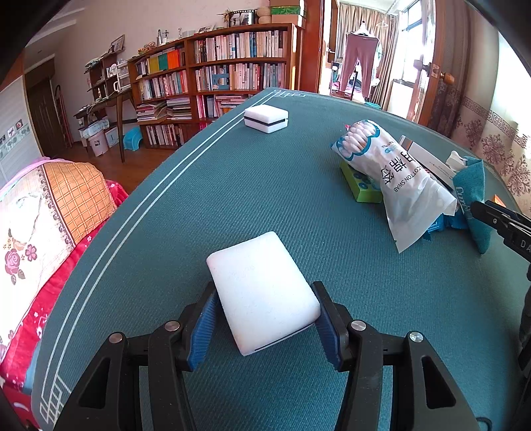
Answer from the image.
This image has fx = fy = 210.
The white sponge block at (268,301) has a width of 4.3cm.
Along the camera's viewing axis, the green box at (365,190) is 17.2cm out.
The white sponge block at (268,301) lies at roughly 9.5cm from the camera.
